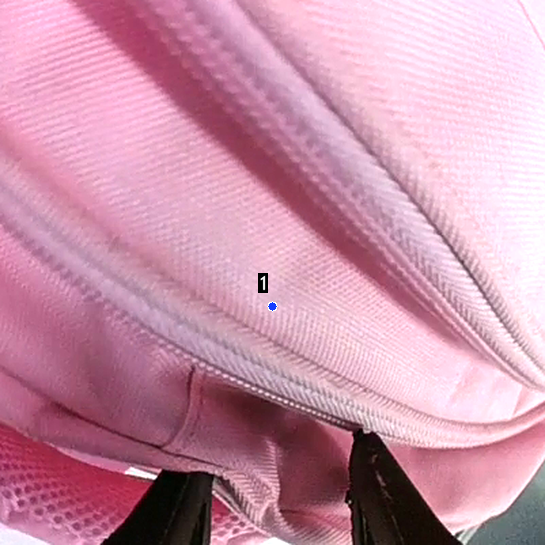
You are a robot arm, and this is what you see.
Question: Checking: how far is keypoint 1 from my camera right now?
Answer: 0.085 m

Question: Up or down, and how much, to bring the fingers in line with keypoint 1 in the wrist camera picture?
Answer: Up: 0.035 m

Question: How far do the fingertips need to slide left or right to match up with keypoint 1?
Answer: Left: 0.003 m

